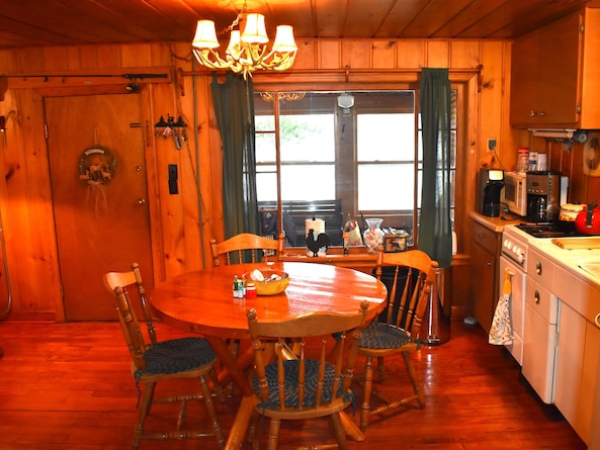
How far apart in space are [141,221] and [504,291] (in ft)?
9.26

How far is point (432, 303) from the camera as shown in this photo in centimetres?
413

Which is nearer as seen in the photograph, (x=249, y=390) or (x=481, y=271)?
(x=249, y=390)

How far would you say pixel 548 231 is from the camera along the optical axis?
356 cm

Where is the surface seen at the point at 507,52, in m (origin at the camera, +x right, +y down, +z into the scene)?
(1.57, -1.31, 4.39)

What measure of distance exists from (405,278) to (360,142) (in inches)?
63.9

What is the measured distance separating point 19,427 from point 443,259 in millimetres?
3001

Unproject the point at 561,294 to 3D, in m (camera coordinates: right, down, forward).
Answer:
(1.29, 0.34, 2.86)

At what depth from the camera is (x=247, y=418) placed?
2.83 meters

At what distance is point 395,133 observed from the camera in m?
5.10

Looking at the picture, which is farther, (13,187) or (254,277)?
(13,187)

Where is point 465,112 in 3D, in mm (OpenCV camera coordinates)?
(1289, -872, 4506)

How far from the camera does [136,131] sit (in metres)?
4.59

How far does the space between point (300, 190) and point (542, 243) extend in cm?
235

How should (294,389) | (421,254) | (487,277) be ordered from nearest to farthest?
(294,389) → (421,254) → (487,277)

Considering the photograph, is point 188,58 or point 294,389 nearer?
point 294,389

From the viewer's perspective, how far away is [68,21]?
3.54 m

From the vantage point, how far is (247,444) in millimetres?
2922

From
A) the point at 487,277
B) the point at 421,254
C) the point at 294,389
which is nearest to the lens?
the point at 294,389

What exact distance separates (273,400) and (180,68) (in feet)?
9.45

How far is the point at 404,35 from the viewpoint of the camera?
4.26m

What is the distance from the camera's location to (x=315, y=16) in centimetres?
355

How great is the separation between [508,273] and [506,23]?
1.63 m
